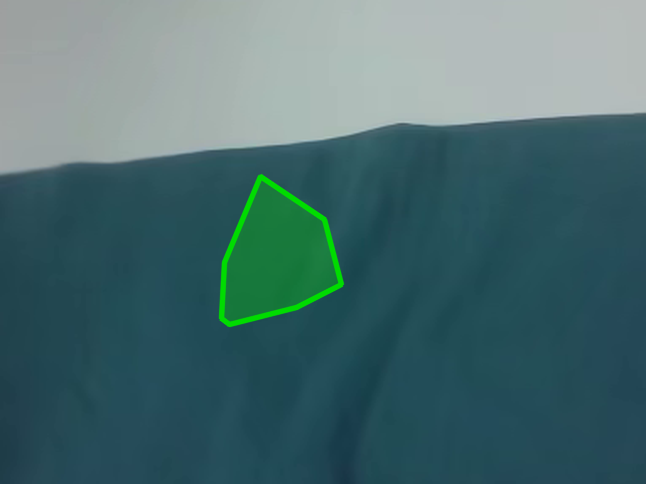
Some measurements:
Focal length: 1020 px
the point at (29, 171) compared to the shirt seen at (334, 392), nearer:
shirt seen at (334, 392)
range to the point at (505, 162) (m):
0.436
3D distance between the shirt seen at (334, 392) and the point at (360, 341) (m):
0.024
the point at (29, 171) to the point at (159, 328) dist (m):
0.182
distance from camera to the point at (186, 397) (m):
0.415
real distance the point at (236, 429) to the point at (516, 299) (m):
0.118
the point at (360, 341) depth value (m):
0.404
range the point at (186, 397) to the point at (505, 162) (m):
0.166
